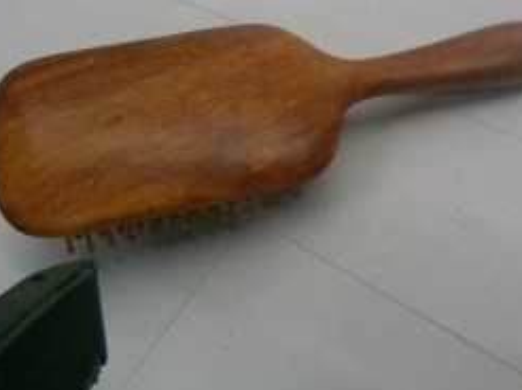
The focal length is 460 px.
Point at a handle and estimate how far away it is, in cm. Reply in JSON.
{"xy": [506, 56], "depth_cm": 19.6}
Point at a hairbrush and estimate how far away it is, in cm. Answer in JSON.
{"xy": [162, 132], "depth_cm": 16.4}
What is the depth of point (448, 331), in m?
0.172
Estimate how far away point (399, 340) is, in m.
0.173
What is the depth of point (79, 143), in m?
0.160
